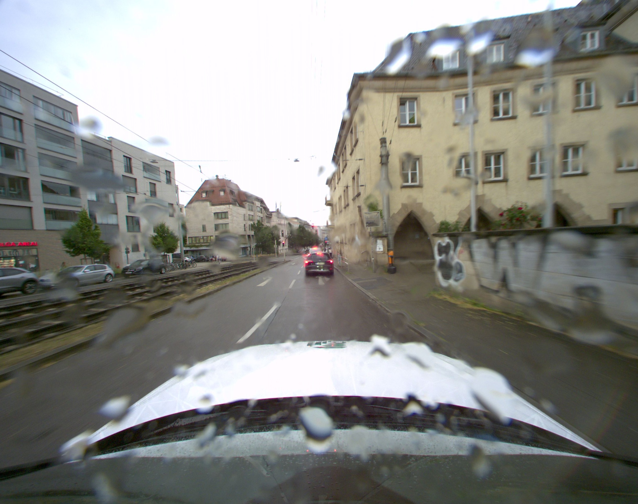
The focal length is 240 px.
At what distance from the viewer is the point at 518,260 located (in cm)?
439

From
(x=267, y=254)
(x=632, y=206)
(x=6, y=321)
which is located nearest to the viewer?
(x=6, y=321)

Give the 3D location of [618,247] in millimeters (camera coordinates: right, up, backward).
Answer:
(3623, 31, -2933)

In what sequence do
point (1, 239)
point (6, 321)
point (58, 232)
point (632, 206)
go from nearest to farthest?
point (6, 321) → point (632, 206) → point (1, 239) → point (58, 232)

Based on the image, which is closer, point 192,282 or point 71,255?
point 192,282

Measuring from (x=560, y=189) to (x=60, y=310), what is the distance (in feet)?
82.1

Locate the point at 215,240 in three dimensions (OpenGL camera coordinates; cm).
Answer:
(-2980, 283, -6618)

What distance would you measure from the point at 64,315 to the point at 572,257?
11.8 metres

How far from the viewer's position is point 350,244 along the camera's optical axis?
22.6 m

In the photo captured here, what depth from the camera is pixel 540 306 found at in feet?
13.0

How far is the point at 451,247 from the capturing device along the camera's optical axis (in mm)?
6443

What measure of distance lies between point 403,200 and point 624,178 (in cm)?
1310

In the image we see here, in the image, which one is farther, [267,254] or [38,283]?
[267,254]

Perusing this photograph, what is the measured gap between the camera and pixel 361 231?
61.1 feet

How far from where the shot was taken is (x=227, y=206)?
65256mm

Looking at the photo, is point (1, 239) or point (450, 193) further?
point (1, 239)

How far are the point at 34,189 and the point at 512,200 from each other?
43.1 m

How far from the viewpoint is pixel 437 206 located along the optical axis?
626 inches

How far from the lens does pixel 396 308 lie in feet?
19.9

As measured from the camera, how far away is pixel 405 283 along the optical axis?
9.86m

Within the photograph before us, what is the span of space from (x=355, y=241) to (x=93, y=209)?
33.5m

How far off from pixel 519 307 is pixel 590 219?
16.9 metres

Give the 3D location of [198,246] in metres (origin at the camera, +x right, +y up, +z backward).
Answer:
(-34.49, 1.05, -66.01)
